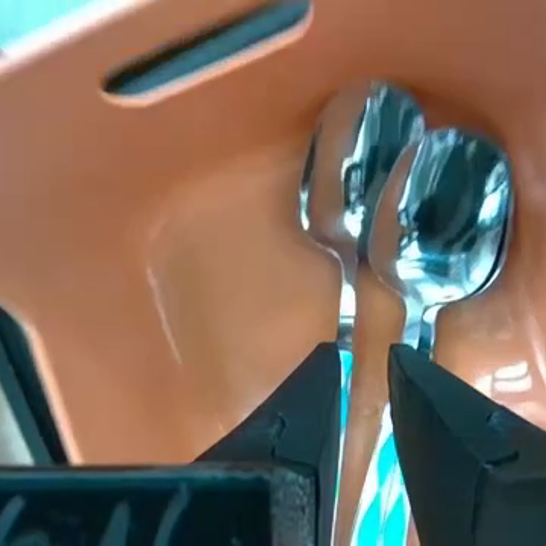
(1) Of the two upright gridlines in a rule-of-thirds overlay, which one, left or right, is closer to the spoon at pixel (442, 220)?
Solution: right
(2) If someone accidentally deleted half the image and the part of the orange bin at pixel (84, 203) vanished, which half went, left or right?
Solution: left
